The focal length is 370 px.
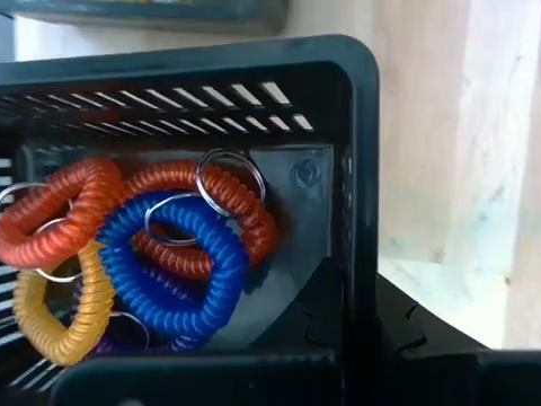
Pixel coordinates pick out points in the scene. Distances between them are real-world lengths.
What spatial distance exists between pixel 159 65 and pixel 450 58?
236 millimetres

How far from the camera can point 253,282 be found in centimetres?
17.0

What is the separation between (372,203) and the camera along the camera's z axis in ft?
0.24

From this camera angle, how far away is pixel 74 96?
111 millimetres

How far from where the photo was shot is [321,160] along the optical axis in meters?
0.16

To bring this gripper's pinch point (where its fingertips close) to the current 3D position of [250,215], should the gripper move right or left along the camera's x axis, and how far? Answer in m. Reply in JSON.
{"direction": "left", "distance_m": 0.028}

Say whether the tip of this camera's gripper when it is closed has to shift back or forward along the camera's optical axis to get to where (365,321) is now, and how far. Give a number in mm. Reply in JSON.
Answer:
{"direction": "back", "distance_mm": 34}

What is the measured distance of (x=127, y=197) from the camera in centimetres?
15.3

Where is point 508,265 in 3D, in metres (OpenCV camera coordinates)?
(0.169, 0.045, 0.242)

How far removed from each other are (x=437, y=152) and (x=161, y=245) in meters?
0.20

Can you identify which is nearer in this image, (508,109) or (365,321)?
(365,321)

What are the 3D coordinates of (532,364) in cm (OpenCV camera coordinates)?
(2.5, 1.6, 3.2)

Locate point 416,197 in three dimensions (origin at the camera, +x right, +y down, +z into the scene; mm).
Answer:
(110, -4, 266)

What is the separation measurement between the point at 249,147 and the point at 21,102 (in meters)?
0.08

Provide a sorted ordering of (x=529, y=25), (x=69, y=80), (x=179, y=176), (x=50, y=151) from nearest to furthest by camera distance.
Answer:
(x=69, y=80) → (x=179, y=176) → (x=50, y=151) → (x=529, y=25)

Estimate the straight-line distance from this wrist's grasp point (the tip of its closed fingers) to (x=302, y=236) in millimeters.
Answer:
56

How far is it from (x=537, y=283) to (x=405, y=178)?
0.384ft

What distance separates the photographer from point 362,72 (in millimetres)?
73

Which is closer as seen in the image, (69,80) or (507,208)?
(69,80)

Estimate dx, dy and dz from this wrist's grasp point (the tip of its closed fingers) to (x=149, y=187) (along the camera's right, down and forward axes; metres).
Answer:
(-0.070, -0.026, 0.045)

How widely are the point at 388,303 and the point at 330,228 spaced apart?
0.09 m

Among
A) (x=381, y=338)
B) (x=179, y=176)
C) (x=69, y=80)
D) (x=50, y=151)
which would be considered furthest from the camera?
(x=50, y=151)

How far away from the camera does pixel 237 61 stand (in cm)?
8.2

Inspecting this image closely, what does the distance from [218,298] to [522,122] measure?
9.22 inches

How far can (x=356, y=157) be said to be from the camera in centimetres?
7.5

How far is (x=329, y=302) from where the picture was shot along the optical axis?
7.4 cm

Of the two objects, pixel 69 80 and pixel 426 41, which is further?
pixel 426 41
